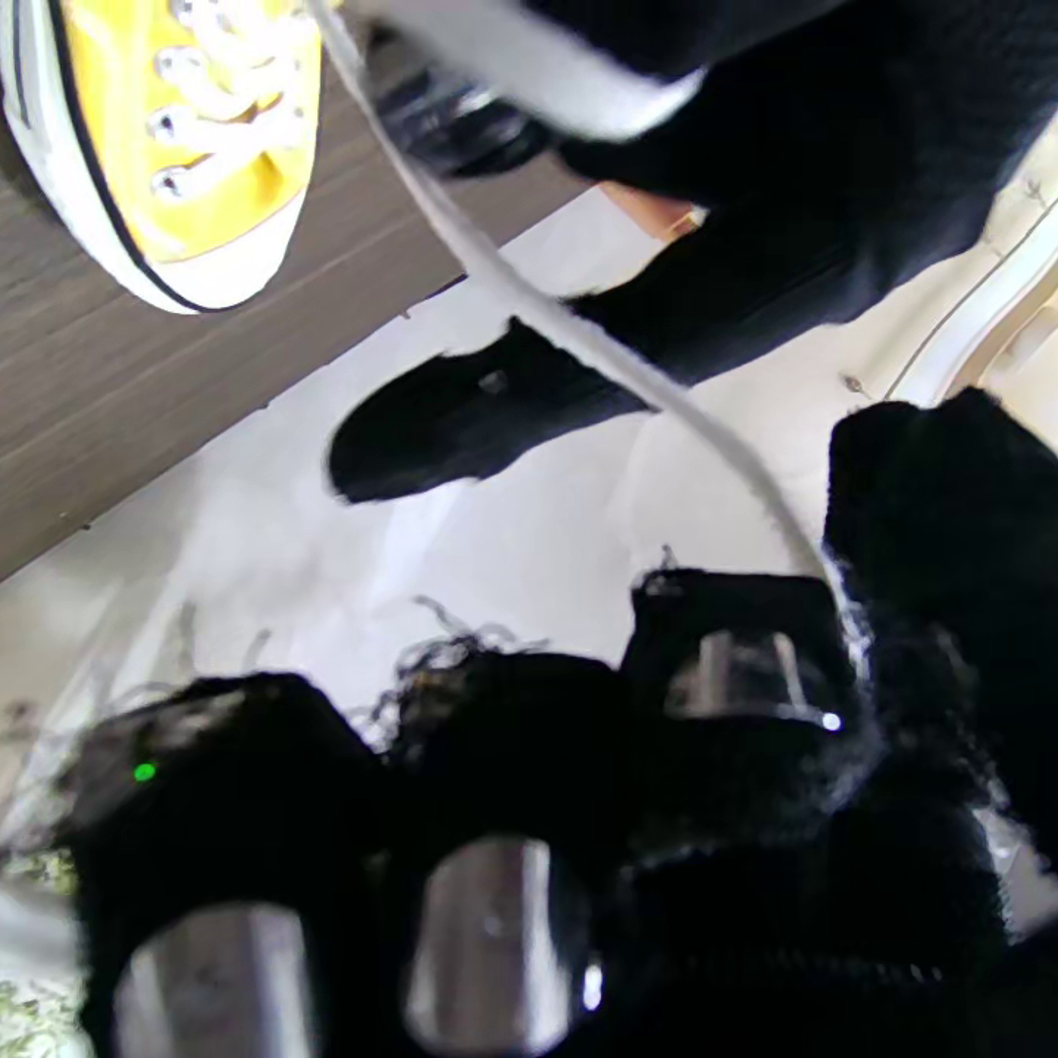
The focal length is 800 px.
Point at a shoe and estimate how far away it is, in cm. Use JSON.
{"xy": [160, 85], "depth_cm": 19.5}
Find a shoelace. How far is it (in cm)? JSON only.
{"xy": [238, 68], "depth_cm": 20.7}
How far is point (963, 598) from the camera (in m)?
0.074
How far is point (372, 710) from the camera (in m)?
0.478
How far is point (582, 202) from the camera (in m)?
0.677
